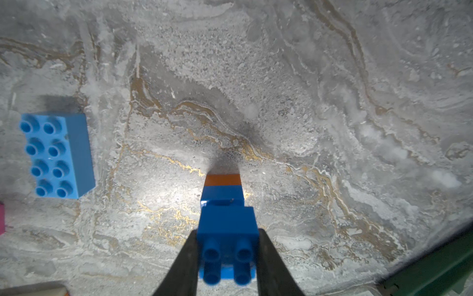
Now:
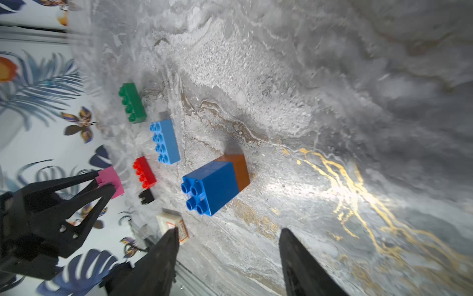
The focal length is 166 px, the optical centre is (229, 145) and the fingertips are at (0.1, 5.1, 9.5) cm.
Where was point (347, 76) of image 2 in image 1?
[346, 116]
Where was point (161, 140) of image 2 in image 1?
[62, 153]
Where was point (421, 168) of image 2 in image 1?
[367, 177]
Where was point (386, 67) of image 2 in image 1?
[366, 117]
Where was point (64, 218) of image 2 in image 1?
out of view
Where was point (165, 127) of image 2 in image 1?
[74, 129]
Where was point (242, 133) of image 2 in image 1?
[243, 150]
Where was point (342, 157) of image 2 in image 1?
[330, 172]
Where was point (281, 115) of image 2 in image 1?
[292, 136]
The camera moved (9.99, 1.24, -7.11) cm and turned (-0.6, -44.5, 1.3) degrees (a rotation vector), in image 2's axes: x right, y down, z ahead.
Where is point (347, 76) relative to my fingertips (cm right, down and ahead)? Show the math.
Match in image 1: (346, 116)
Lens distortion: small
Without the rotation = (346, 116) rotated by (0.6, 44.5, -1.3) degrees = (1138, -10)
Parallax in x = 1138 - 347 = 791 px
Pixels from centre = 1138 - 229 = 909 px
Depth = (focal length * move right - pixels from centre * move ahead) / parallax = (166 * 9.99 - 909 * (-7.11)) / 791 = (1658.34 - (-6462.99)) / 791 = 8121.33 / 791 = 10.3 cm
Right of the camera: about 7.4 cm
Down from the camera: about -4.0 cm
From the fingertips = (right, down, depth) - fingertips = (7.4, -4.0, 10.3) - (0.1, 5.1, 9.5) = (7.3, -9.1, 0.8) cm
Between the fingers? no
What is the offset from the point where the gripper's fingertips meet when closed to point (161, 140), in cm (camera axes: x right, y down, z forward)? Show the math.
Match in image 1: (62, 153)
Lens distortion: small
Without the rotation = (62, 153) rotated by (0.6, 44.5, -1.3) degrees = (227, 151)
Parallax in x = 227 - 161 = 66 px
Pixels from centre = 227 - 229 = -2 px
Depth = (focal length * move right - pixels from centre * move ahead) / parallax = (166 * 9.99 - (-2) * (-7.11)) / 66 = (1658.34 - 14.22) / 66 = 1644.12 / 66 = 24.9 cm
Right of the camera: about -10.3 cm
Down from the camera: about -0.6 cm
From the fingertips = (right, down, depth) - fingertips = (-10.3, -0.6, 24.9) - (0.1, 5.1, 9.5) = (-10.4, -5.7, 15.4) cm
Between the fingers? no
